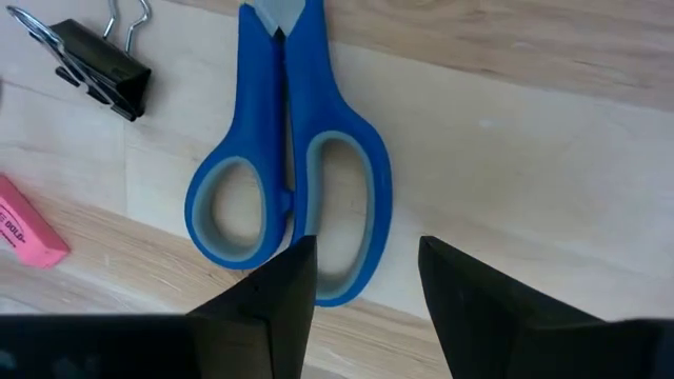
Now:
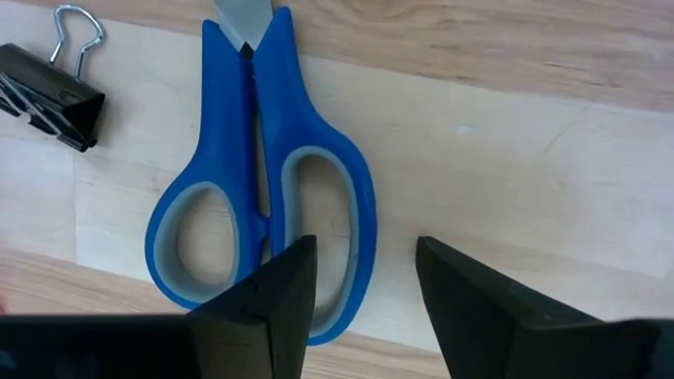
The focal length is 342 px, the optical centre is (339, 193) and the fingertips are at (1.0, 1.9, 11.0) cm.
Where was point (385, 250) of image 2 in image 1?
[398, 228]
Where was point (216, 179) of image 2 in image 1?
[247, 155]
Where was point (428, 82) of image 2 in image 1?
[453, 74]
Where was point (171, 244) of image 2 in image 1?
[207, 209]
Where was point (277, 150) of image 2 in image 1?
[303, 132]
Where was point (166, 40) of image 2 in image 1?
[206, 20]
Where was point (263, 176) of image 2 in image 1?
[290, 154]
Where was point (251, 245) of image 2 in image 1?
[276, 217]
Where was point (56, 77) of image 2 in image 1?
[108, 52]
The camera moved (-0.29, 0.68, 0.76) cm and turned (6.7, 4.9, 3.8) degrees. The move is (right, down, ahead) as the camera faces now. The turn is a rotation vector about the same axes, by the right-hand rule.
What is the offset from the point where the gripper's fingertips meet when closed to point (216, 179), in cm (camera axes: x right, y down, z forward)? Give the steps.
Match in image 1: (247, 155)
Lens distortion: small
Corrected for the turn = (247, 155) rotated by (-6.7, -4.9, -3.8) degrees = (214, 202)
Shift in y = 202 - 179 = 23 px
Pixels from centre = 202 - 193 = 9 px
Depth = (focal length × move down - pixels from centre × move ahead) / shift = (342 × 0.68 - 9 × 0.76) / 23 = (232.56 - 6.84) / 23 = 225.72 / 23 = 9.8 cm
Right of the camera = (x - centre x) × depth / focal length = (216 - 339) × 9.8 / 342 = -3.5 cm
Down from the camera = (y - centre y) × depth / focal length = (179 - 193) × 9.8 / 342 = -0.4 cm
From the fingertips = (right, down, depth) - fingertips = (-3.5, -0.4, 9.8) - (1.0, 1.9, 11.0) = (-4.5, -2.3, -1.2) cm
Between the fingers? no
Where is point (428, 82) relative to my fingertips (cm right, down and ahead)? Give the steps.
Match in image 1: (453, 74)
Lens distortion: small
Corrected for the turn = (453, 74) rotated by (-6.7, -4.9, -3.8) degrees = (412, 114)
Shift in y = 114 - 82 = 32 px
Pixels from centre = 114 - 193 = -79 px
Depth = (focal length × move down - pixels from centre × move ahead) / shift = (342 × 0.68 - (-79) × 0.76) / 32 = (232.56 - (-60.04)) / 32 = 292.6 / 32 = 9.1 cm
Right of the camera = (x - centre x) × depth / focal length = (428 - 339) × 9.1 / 342 = 2.4 cm
Down from the camera = (y - centre y) × depth / focal length = (82 - 193) × 9.1 / 342 = -3.0 cm
From the fingertips = (right, down, depth) - fingertips = (2.4, -3.0, 9.1) - (1.0, 1.9, 11.0) = (1.4, -4.9, -1.9) cm
Between the fingers? no
